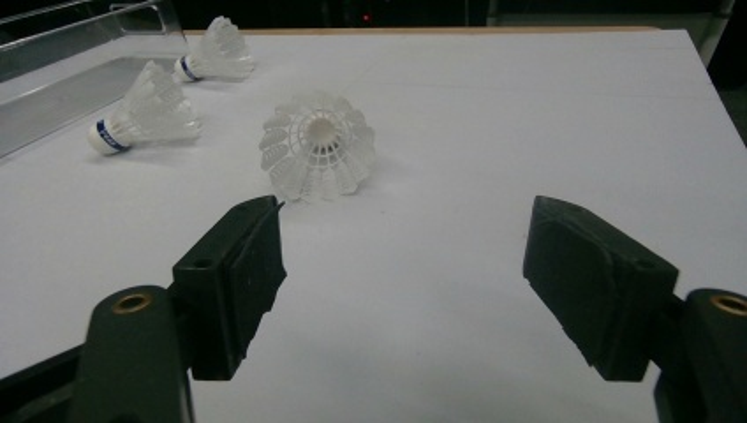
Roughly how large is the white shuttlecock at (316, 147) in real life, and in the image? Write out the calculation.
Real size ≈ 6.3 cm
Opposite edges: (259, 147), (372, 147)
Apparent size = 372 - 259 = 113 px
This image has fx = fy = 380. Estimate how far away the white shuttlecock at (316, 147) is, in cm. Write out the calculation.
Distance = focal length · real size / apparent size = 380 · 6.3 / 113 = 21.2 cm
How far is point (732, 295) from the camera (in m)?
0.066
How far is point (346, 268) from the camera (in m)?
0.182
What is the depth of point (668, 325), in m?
0.067
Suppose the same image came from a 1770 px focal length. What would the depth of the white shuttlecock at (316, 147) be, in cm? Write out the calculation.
Distance = focal length · real size / apparent size = 1770 · 6.3 / 113 = 98.7 cm
